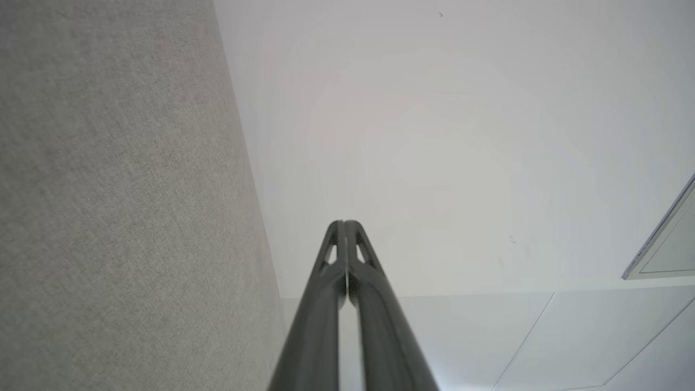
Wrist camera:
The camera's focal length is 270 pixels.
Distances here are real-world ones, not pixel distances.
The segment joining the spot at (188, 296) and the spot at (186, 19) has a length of 0.25 m.
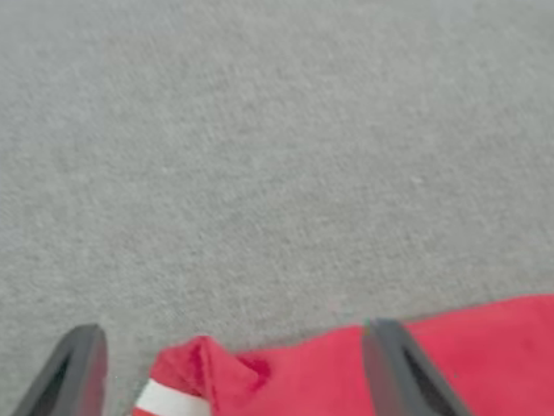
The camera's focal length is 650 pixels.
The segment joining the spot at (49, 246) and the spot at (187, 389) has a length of 0.08 m.
